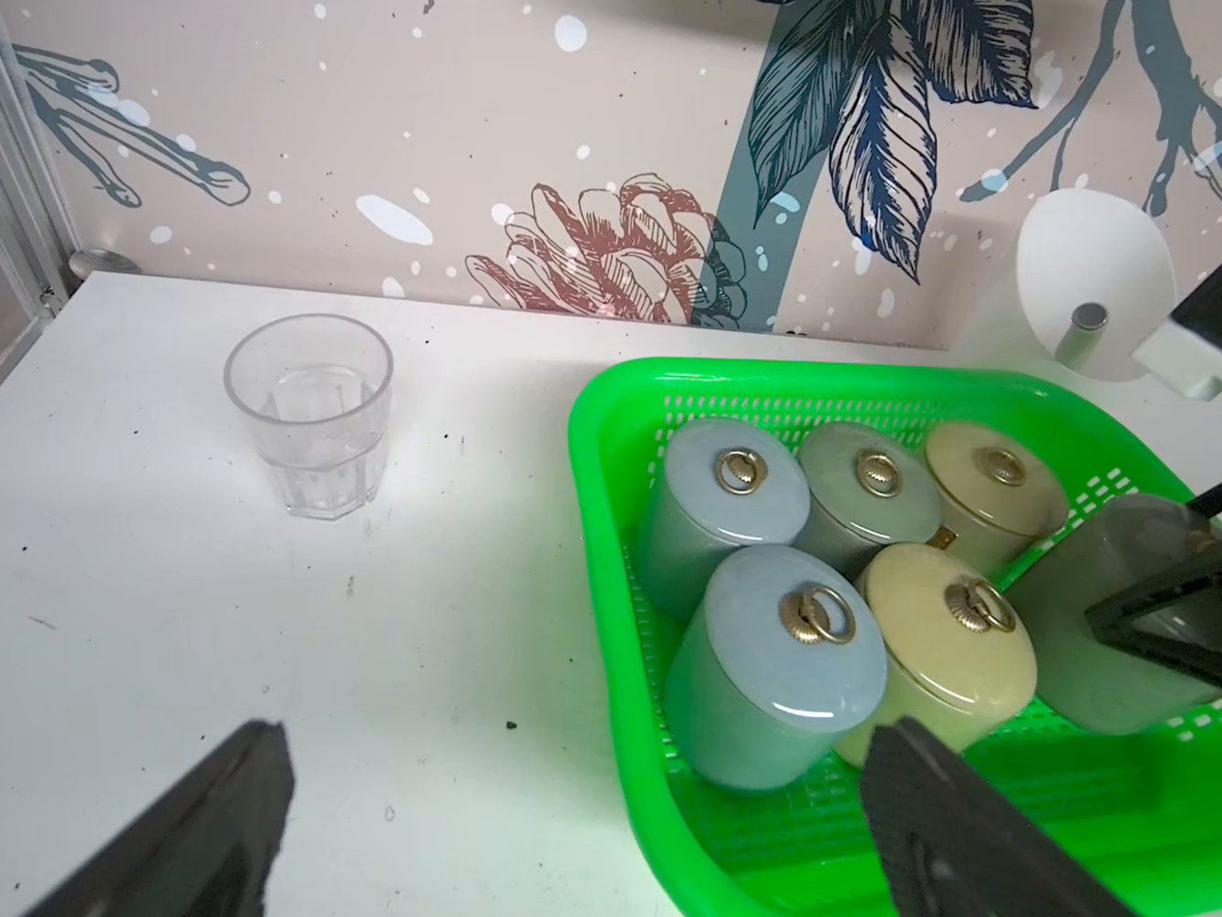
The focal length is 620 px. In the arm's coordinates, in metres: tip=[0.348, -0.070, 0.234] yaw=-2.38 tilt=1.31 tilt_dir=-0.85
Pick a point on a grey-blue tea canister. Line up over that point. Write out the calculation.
Grey-blue tea canister: at (777, 674)
Going straight down, the gripper lands: below the picture
Gap right in the picture ≈ 0.096 m
Gap up in the picture ≈ 0.070 m
Picture right, in the arm's axes = (cos(yaw), sin(yaw)) = (cos(-2.38), sin(-2.38)) = (-0.724, -0.690)
Picture up, in the arm's axes = (-sin(yaw), cos(yaw)) = (0.690, -0.724)
Move = gap right · picture right + gap up · picture up = 0.096 · (-0.724, -0.690) + 0.070 · (0.690, -0.724) = (-0.021, -0.117) m
New position = tip + move = (0.348, -0.070) + (-0.021, -0.117) = (0.327, -0.187) m
Distance to move = √((-0.021)² + (-0.117)²) = 0.119 m
Lined up already (within 0.02 m)? 0.119 ≥ 0.02, so no
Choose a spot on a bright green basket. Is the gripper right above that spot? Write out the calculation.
Bright green basket: at (1215, 811)
Going straight down, the gripper lands: below the picture
Gap right in the picture ≈ 0.359 m
Gap up in the picture ≈ 0.062 m
Picture right, in the arm's axes = (cos(yaw), sin(yaw)) = (cos(-2.38), sin(-2.38)) = (-0.724, -0.690)
Picture up, in the arm's axes = (-sin(yaw), cos(yaw)) = (0.690, -0.724)
Move = gap right · picture right + gap up · picture up = 0.359 · (-0.724, -0.690) + 0.062 · (0.690, -0.724) = (-0.217, -0.293) m
New position = tip + move = (0.348, -0.070) + (-0.217, -0.293) = (0.131, -0.363) m
Distance to move = √((-0.217)² + (-0.293)²) = 0.365 m
Lined up (within 0.02 m)? 0.365 ≥ 0.02, so no
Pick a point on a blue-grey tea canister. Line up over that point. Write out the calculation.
Blue-grey tea canister: at (875, 492)
Going straight down, the gripper lands: below the picture
Gap right in the picture ≈ 0.177 m
Gap up in the picture ≈ 0.170 m
Picture right, in the arm's axes = (cos(yaw), sin(yaw)) = (cos(-2.38), sin(-2.38)) = (-0.724, -0.690)
Picture up, in the arm's axes = (-sin(yaw), cos(yaw)) = (0.690, -0.724)
Move = gap right · picture right + gap up · picture up = 0.177 · (-0.724, -0.690) + 0.170 · (0.690, -0.724) = (-0.011, -0.245) m
New position = tip + move = (0.348, -0.070) + (-0.011, -0.245) = (0.337, -0.315) m
Distance to move = √((-0.011)² + (-0.245)²) = 0.245 m
Lined up already (within 0.02 m)? 0.245 ≥ 0.02, so no
